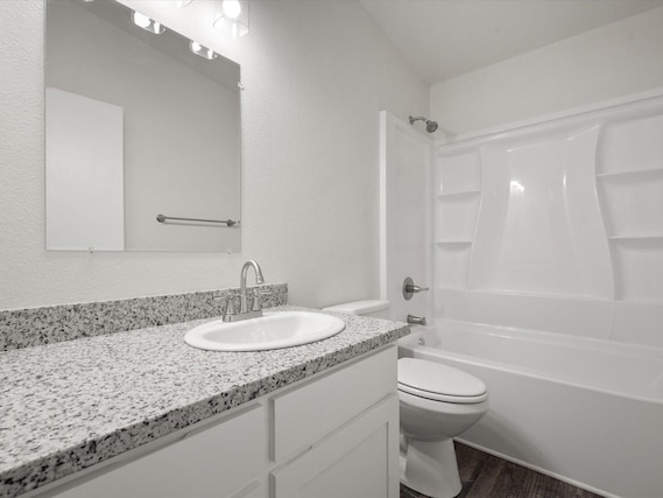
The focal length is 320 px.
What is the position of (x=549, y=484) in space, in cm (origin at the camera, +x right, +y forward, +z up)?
(99, 148, -107)

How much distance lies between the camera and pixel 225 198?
1.20m

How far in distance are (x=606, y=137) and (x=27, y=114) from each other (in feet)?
9.38

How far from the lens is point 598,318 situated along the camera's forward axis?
2.08 m

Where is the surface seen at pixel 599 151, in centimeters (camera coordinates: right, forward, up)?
(173, 211, 63)

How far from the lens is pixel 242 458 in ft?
1.86

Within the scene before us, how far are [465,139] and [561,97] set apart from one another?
649mm

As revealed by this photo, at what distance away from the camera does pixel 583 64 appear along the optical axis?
221 cm

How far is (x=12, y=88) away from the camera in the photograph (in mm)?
756

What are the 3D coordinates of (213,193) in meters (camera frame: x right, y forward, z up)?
(-0.42, 1.16, 0.20)

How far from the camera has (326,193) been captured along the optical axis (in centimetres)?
168

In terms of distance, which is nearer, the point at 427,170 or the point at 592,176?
the point at 592,176

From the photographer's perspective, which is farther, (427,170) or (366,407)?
(427,170)

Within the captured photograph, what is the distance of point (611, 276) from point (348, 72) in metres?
2.05

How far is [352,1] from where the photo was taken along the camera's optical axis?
6.24 feet

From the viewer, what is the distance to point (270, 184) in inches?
53.8

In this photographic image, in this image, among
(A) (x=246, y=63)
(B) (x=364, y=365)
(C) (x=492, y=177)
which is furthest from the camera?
(C) (x=492, y=177)

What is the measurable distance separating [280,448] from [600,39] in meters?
2.99

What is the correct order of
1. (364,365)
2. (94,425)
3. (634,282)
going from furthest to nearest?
(634,282) → (364,365) → (94,425)

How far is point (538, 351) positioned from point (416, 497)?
4.38 feet

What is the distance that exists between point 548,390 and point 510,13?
2.16 metres

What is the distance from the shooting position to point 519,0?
190 cm

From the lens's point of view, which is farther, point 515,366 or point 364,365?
point 515,366
